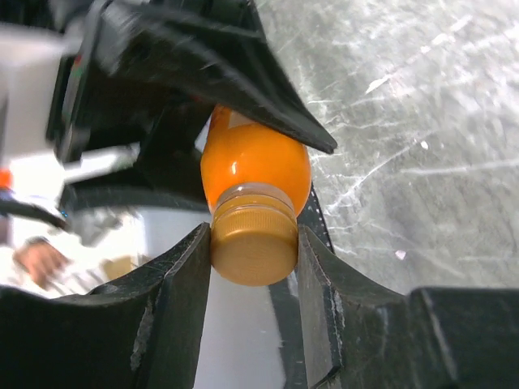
**Question:** Tell me how long the stubby orange bottle at column 256, row 174 is, end to end. Reply in plain English.
**Answer:** The estimate for the length of the stubby orange bottle at column 256, row 174 is 3.0 inches.

**Question:** The cap at column 255, row 226 and the stubby orange bottle at column 256, row 174: which of them is farther from the lens? Reply in plain English.
**Answer:** Between the cap at column 255, row 226 and the stubby orange bottle at column 256, row 174, the object deeper in the scene is the stubby orange bottle.

**Question:** Please work out how wide the stubby orange bottle at column 256, row 174 is. Reply in plain English.
**Answer:** The stubby orange bottle at column 256, row 174 is roughly 2.1 inches across.

